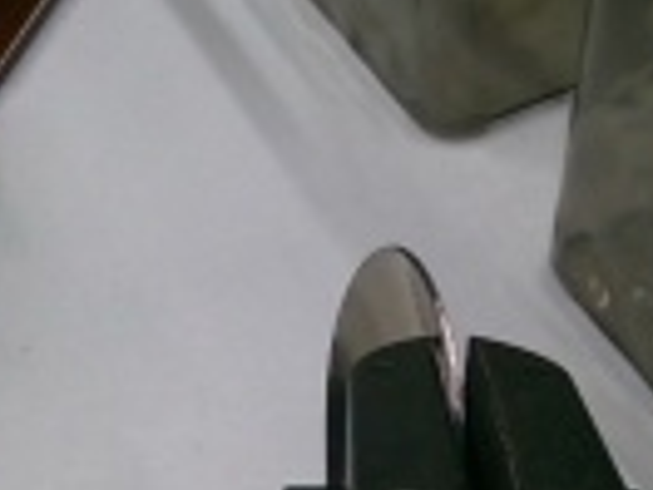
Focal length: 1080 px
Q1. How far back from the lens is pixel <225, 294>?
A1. 21.2 centimetres

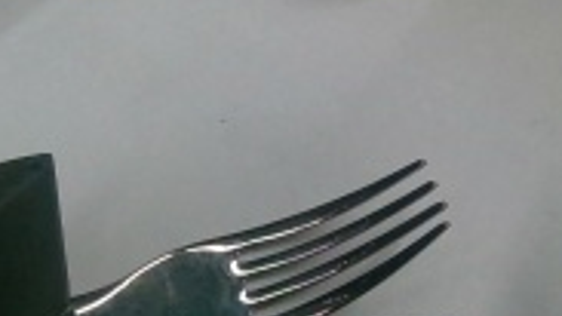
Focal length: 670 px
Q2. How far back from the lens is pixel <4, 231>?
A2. 7.4 centimetres

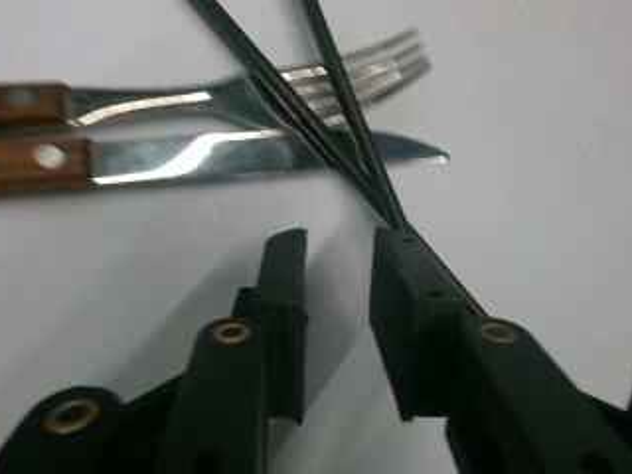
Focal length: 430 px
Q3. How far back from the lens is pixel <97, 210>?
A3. 11.5 centimetres

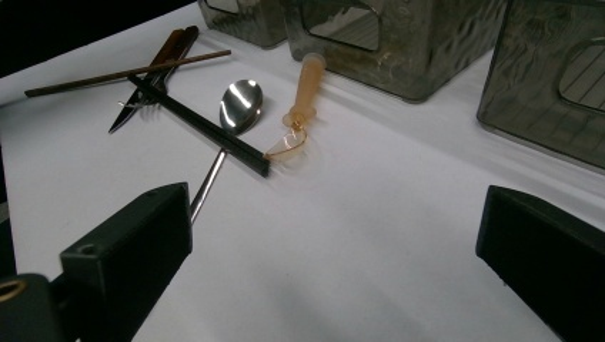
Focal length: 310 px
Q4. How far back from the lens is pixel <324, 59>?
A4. 26.8 centimetres

